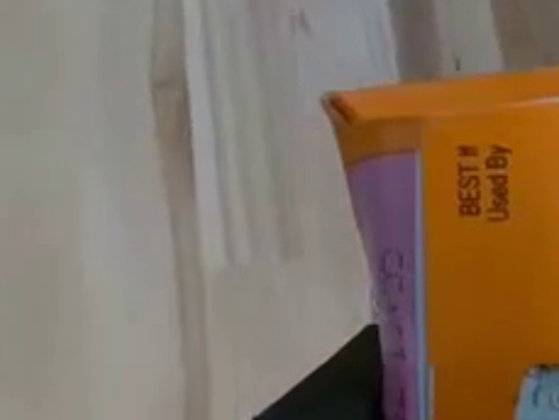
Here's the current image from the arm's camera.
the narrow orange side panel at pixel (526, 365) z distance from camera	7.6 centimeters
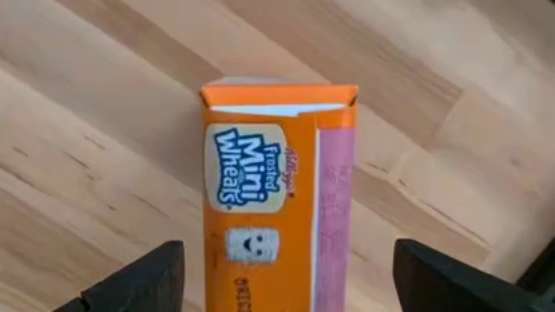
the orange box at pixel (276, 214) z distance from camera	11.1 centimeters
